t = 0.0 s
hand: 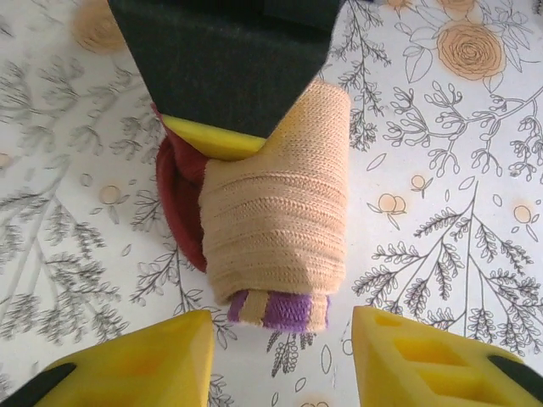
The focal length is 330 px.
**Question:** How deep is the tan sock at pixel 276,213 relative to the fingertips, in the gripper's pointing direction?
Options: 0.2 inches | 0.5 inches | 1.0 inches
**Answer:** 1.0 inches

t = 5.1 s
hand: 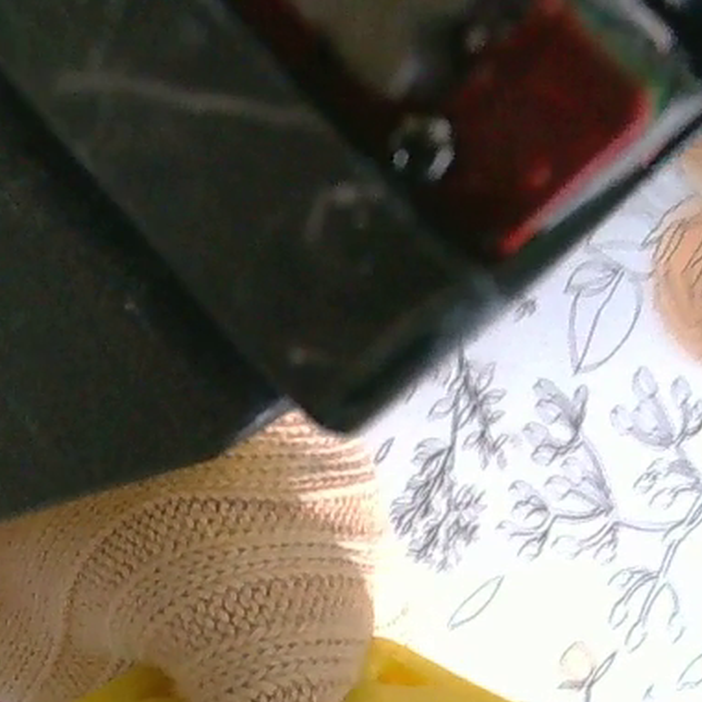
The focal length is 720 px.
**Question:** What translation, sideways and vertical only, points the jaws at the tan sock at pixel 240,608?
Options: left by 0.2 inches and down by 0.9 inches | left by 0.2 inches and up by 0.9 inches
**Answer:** left by 0.2 inches and up by 0.9 inches

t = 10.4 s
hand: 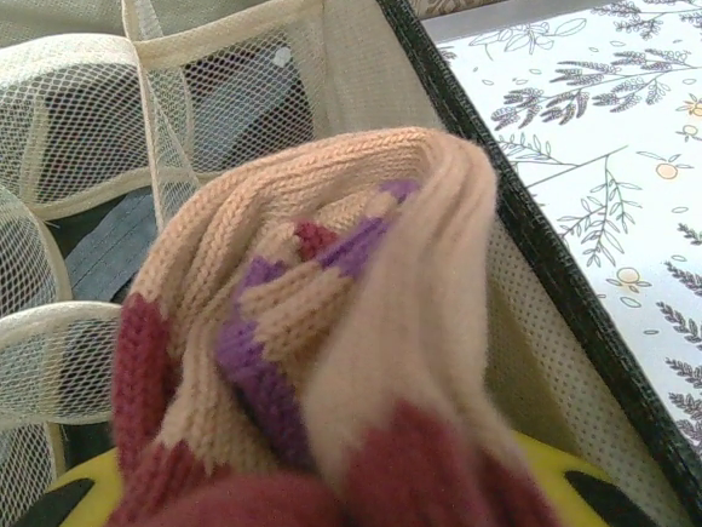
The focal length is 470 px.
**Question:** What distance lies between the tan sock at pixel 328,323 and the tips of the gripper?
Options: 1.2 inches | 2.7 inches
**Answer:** 1.2 inches

